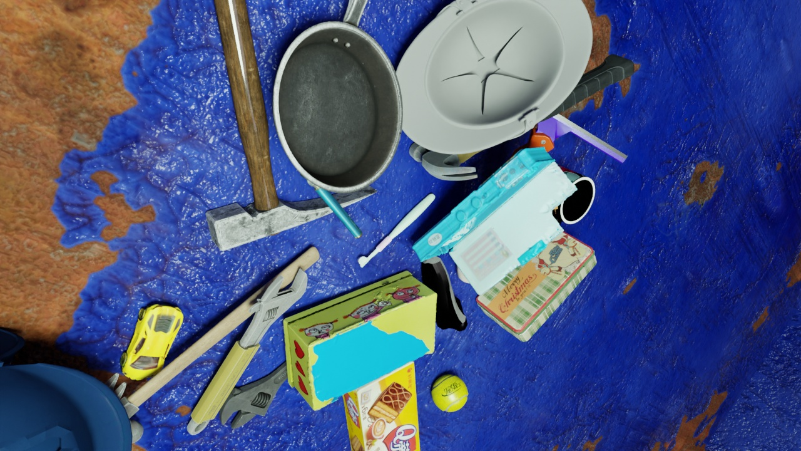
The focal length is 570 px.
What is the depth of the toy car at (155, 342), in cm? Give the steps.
Edge pixels: (166, 305), (133, 380)
Actual size: about 9.9 cm
Size in the image = sqrt((166 - 133)^2 + (380 - 305)^2) = 82 px
Distance from the camera = focal length * actual size / size in the image = 570 * 9.9 / 82 = 68.8 cm
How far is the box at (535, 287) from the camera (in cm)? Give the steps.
Edge pixels: (575, 238), (498, 324)
Actual size: about 20.6 cm
Size in the image = sqrt((575 - 498)^2 + (324 - 238)^2) = 115 px
Distance from the camera = focal length * actual size / size in the image = 570 * 20.6 / 115 = 102.1 cm
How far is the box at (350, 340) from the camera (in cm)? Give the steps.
Edge pixels: (287, 370), (436, 310)
Actual size: about 23.5 cm
Size in the image = sqrt((436 - 287)^2 + (370 - 310)^2) = 161 px
Distance from the camera = focal length * actual size / size in the image = 570 * 23.5 / 161 = 83.2 cm
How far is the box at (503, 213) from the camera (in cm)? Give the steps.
Edge pixels: (420, 260), (546, 151)
Actual size: about 23.8 cm
Size in the image = sqrt((546 - 420)^2 + (260 - 151)^2) = 167 px
Distance from the camera = focal length * actual size / size in the image = 570 * 23.8 / 167 = 81.2 cm
